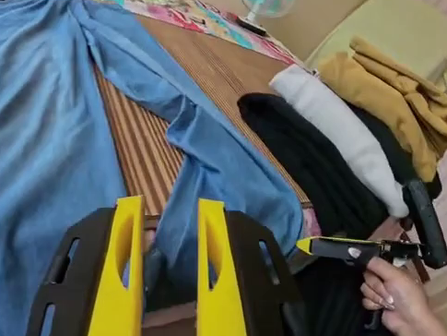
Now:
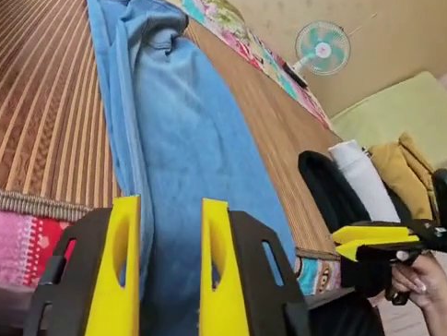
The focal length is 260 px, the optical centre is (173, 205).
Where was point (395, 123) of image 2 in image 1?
[374, 44]
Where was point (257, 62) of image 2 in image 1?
[196, 24]
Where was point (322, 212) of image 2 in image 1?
[280, 159]
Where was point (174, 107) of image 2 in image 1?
[36, 106]
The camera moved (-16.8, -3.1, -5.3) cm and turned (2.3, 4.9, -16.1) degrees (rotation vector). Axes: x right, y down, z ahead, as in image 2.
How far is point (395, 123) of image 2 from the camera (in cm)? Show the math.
Match in image 1: (374, 44)
Lens distortion: too large to triangulate
Depth ~ 168.4 cm
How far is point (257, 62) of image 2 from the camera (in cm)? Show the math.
Match in image 1: (196, 24)
Lens distortion: too large to triangulate
Depth ~ 104.9 cm
